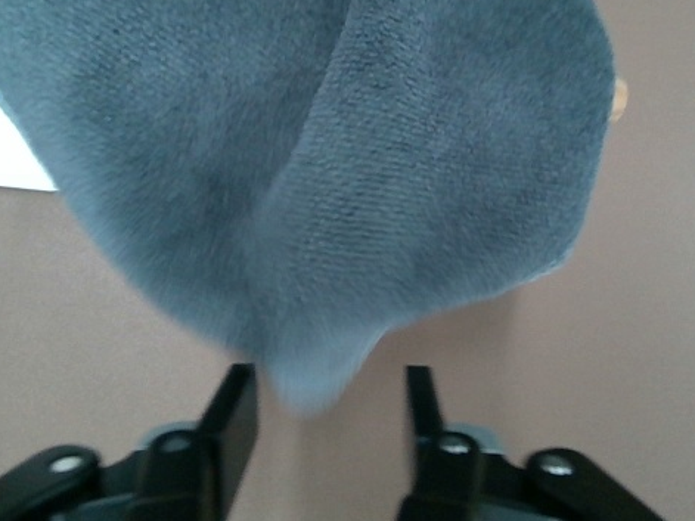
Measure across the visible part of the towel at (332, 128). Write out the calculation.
Physical size ≈ 15.1 cm
Endpoints: (25, 138), (606, 121)
Size in the image = sqrt((606 - 25)^2 + (138 - 121)^2) = 581 px
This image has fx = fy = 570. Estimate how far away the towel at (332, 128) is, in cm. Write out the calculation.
Distance from the camera = focal length * physical size / size in the image = 570 * 15.1 / 581 = 14.8 cm
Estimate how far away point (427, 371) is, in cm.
15.4
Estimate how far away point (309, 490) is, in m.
0.26
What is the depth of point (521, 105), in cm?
15.1
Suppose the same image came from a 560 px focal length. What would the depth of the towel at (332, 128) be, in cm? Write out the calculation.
Distance from the camera = focal length * physical size / size in the image = 560 * 15.1 / 581 = 14.6 cm
